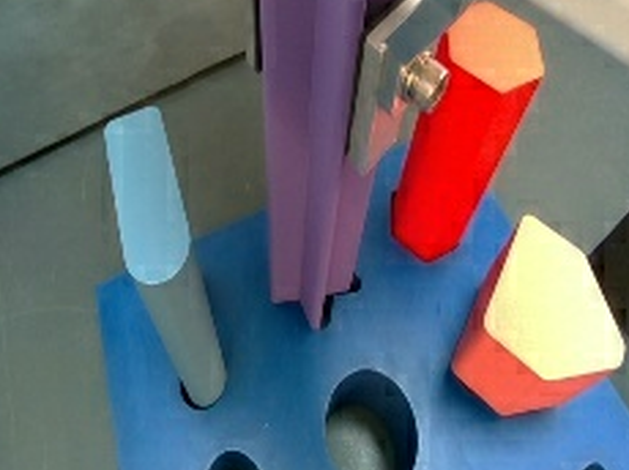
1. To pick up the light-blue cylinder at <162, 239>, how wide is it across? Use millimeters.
20
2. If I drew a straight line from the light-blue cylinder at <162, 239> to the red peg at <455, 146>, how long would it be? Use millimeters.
125
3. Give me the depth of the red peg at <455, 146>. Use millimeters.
184
